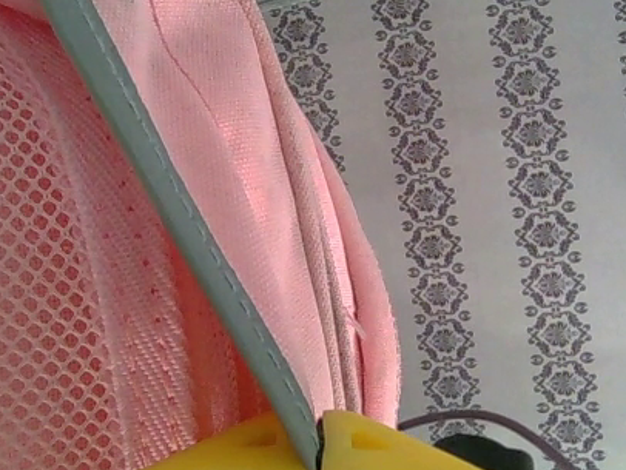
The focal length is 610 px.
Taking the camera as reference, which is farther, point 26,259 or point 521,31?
point 521,31

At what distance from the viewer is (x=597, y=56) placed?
67.1 centimetres

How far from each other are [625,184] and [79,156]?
2.284 ft

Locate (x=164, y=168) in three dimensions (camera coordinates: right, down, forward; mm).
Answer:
(-18, -8, 74)

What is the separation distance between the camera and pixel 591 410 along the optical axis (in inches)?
28.28

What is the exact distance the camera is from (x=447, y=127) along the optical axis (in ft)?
2.410

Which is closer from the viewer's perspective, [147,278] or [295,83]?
[147,278]

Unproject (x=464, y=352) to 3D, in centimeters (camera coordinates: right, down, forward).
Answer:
(18.9, 14.5, 75.9)

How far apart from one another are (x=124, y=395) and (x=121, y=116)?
0.052 metres

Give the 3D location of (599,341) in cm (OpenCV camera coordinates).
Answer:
(33.3, 12.3, 70.6)

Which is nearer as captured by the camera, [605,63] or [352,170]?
[605,63]

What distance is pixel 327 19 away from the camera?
76.7 cm

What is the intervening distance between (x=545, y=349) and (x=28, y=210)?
2.354 feet

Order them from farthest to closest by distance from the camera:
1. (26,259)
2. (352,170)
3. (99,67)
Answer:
(352,170) → (26,259) → (99,67)

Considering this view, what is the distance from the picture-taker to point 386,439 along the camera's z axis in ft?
0.265

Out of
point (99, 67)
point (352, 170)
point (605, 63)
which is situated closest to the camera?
point (99, 67)

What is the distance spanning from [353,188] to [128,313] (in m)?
0.685

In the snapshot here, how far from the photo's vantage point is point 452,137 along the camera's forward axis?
0.734 metres

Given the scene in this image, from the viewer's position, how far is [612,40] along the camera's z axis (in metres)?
0.664

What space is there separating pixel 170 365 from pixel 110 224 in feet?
0.087

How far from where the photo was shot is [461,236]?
744 mm

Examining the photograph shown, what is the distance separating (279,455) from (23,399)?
4.9cm

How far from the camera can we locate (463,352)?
0.759 metres
